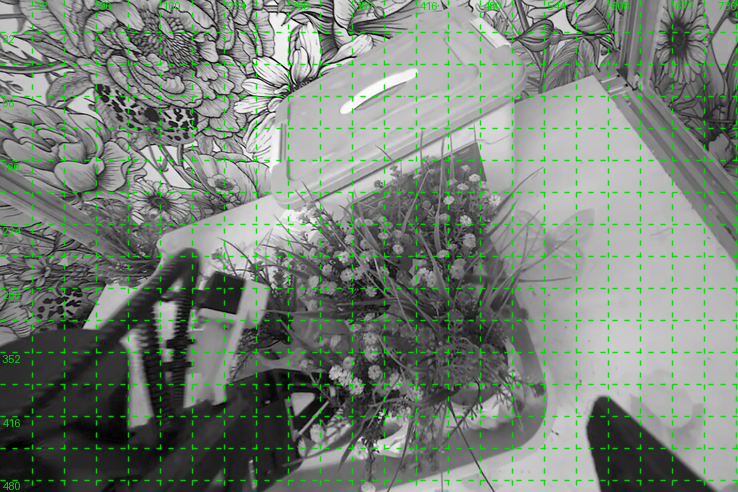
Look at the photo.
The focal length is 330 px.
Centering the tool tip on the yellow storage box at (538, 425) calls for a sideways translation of 97mm right.
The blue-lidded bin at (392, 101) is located 354mm from the end effector's fingertips.
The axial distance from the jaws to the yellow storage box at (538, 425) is 112mm.
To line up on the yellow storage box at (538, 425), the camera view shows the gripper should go down.
